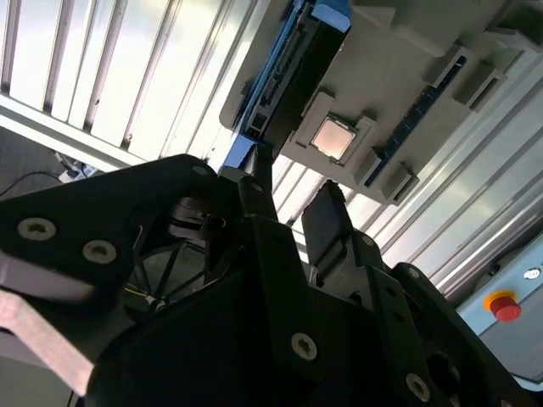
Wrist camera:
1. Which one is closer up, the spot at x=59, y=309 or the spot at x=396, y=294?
The spot at x=59, y=309.
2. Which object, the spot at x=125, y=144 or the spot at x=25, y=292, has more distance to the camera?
The spot at x=125, y=144.
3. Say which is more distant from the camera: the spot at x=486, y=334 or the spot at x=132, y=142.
The spot at x=486, y=334.
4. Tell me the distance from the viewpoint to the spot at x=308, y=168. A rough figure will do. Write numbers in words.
Fourteen inches.
